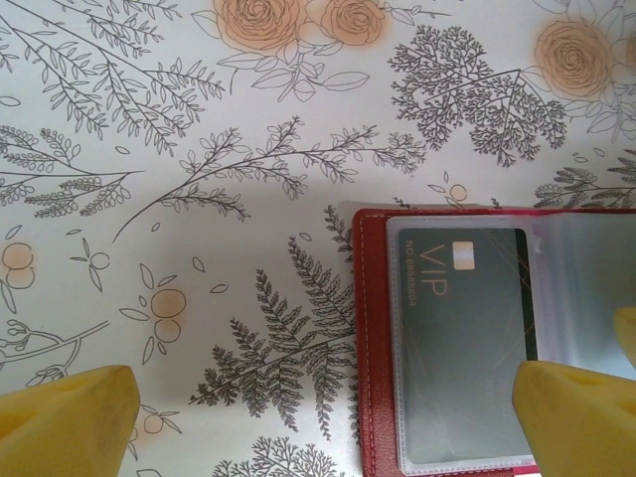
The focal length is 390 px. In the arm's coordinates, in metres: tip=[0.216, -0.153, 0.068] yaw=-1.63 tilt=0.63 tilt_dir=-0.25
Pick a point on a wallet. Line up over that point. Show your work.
Wallet: at (469, 293)
Spot straight below the gripper: (307, 353)
Error right in the image ≈ 0.062 m
Error up in the image ≈ 0.022 m
Image right, in the arm's axes = (cos(yaw), sin(yaw)) = (cos(-1.63), sin(-1.63)) = (-0.059, -0.998)
Image up, in the arm's axes = (-sin(yaw), cos(yaw)) = (0.998, -0.059)
Move = error right × image right + error up × image up = 0.062 × (-0.059, -0.998) + 0.022 × (0.998, -0.059) = (0.018, -0.063) m
Goal = tip + move = (0.216, -0.153) + (0.018, -0.063) = (0.234, -0.216) m
Distance to move = √(0.018² + (-0.063)²) = 0.066 m
Already lined up (within 0.02 m)? 0.066 ≥ 0.02, so no
